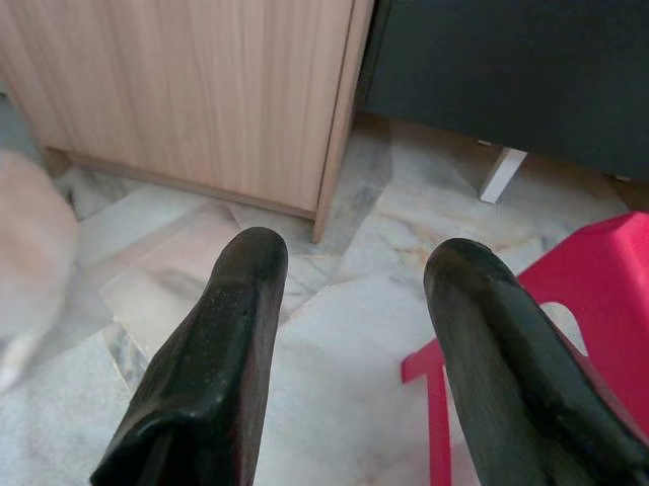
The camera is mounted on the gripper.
camera distance: point (367, 431) less than point (186, 257)?
yes
Based on this photo, what's the distance between point (186, 257) and point (367, 431)?
0.438 m
Which is the closer of the two, point (318, 247) or point (356, 56)?
point (356, 56)
How far is point (385, 341) from me, looking through this camera?
0.727 m
What's the depth of point (271, 152) in this frame?
0.684 m
Point (385, 341) and point (318, 247): distance?
0.228 m
distance camera point (83, 102)
0.680 m
